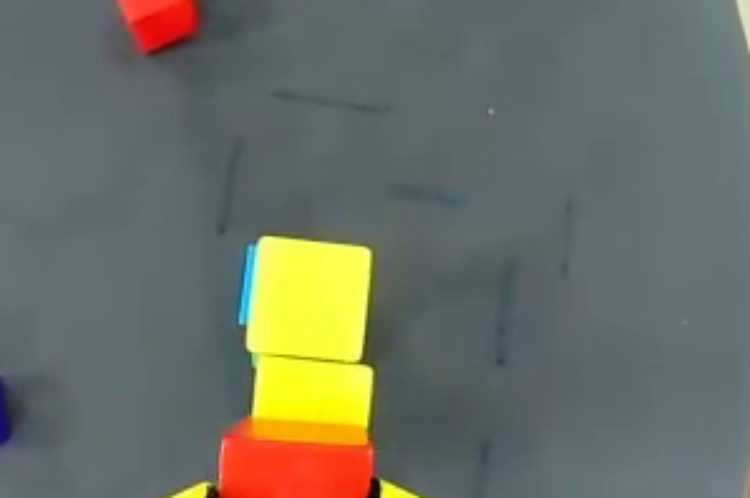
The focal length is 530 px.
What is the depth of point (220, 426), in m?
0.217
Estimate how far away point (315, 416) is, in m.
0.134
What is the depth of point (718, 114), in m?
0.255
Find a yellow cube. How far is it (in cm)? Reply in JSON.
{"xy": [308, 300], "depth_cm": 13.5}
